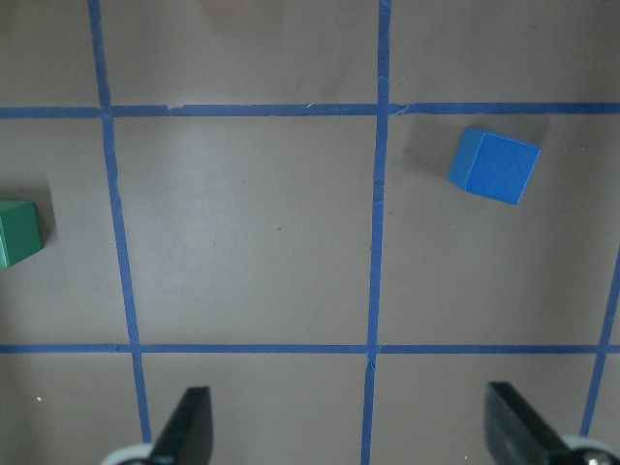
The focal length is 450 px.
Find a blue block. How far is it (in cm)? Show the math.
Pixel: (494, 164)
Edges: (456, 155), (530, 177)
Size in pixels = √((530 − 456)² + (177 − 155)²) = 77 px
Physical size ≈ 6.3 cm
Distance = focal length × physical size / size in pixels = 450 × 6.3 / 77 = 36.8 cm
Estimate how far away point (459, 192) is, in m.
0.416
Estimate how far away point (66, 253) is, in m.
0.438
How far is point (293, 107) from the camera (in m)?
0.396
